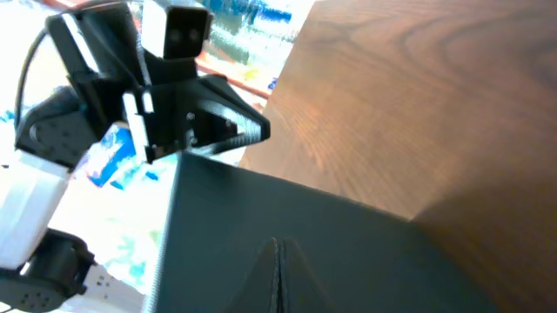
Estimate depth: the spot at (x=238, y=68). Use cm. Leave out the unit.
115.6

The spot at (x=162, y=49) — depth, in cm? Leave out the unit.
21.7

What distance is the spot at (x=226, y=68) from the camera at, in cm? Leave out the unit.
115.6

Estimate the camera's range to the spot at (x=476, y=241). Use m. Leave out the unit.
0.251

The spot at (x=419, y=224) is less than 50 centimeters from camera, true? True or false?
true

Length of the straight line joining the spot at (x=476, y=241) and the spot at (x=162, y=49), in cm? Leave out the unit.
31.3

